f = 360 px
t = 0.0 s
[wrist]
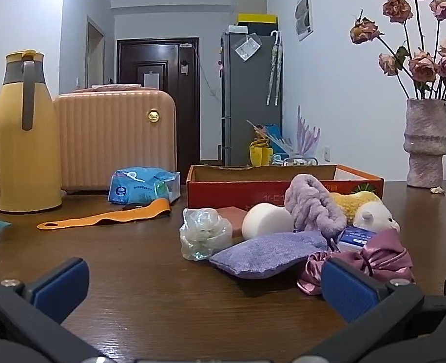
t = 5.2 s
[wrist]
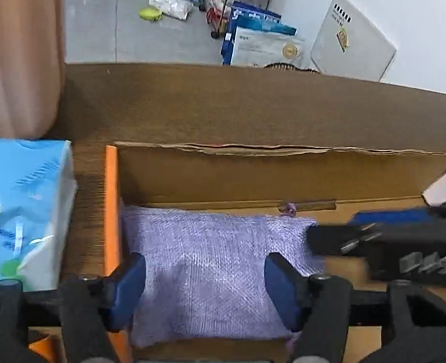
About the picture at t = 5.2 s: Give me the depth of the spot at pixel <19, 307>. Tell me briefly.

I'd say 77 millimeters.

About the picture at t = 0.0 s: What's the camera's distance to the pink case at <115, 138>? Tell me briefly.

796 millimeters or so.

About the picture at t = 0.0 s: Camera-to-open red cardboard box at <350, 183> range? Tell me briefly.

568 millimeters or so.

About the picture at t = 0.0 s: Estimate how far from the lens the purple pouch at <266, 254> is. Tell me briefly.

354 millimeters or so.

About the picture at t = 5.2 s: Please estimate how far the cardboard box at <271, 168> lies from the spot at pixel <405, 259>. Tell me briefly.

The distance is about 133 millimeters.

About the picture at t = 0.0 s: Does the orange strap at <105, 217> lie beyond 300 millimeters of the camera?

Yes

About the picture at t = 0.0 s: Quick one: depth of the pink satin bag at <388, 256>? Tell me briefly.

Close to 327 millimeters.

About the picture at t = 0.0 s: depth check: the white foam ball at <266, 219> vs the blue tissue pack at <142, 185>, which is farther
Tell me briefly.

That's the blue tissue pack.

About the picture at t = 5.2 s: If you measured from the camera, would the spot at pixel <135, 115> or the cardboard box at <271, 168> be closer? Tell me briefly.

The cardboard box at <271, 168> is closest.

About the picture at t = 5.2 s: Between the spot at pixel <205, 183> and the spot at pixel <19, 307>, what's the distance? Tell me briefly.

About 181 millimeters, straight-line.

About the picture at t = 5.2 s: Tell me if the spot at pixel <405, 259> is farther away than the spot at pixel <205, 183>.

No

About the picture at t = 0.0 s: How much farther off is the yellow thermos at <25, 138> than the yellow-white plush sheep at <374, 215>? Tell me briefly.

Looks like 131 millimeters.

